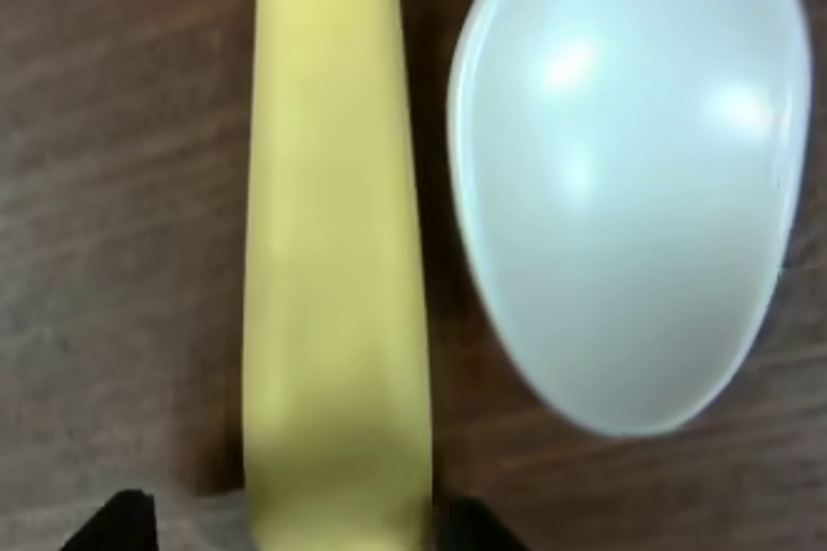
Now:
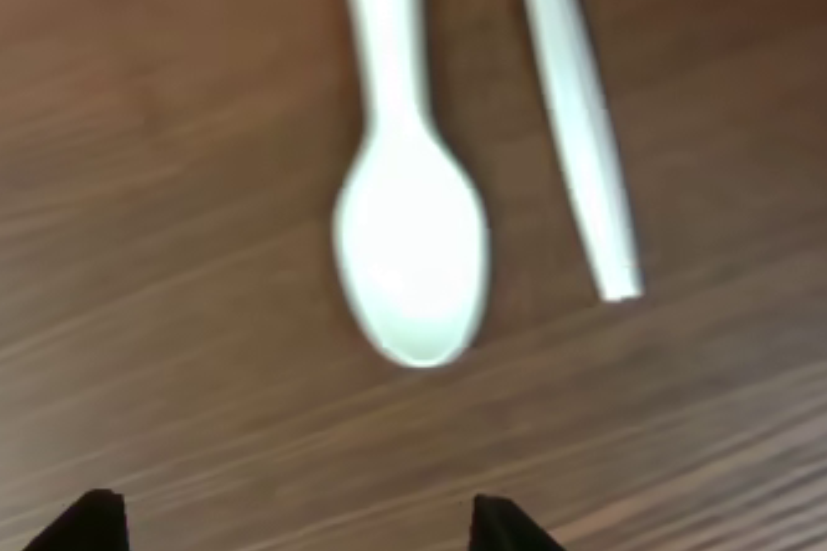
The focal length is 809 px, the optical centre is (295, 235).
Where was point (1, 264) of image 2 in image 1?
out of view
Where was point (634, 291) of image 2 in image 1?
out of view
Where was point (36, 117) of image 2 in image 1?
out of view
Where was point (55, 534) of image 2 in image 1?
on the gripper
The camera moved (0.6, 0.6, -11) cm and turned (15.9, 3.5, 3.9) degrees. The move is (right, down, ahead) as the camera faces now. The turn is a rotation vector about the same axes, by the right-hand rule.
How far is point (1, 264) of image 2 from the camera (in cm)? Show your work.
In image 1: out of view, so can't triangulate
Estimated depth ≈ 20.5 cm
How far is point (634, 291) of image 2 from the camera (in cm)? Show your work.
In image 1: out of view, so can't triangulate
Estimated depth ≈ 19.2 cm
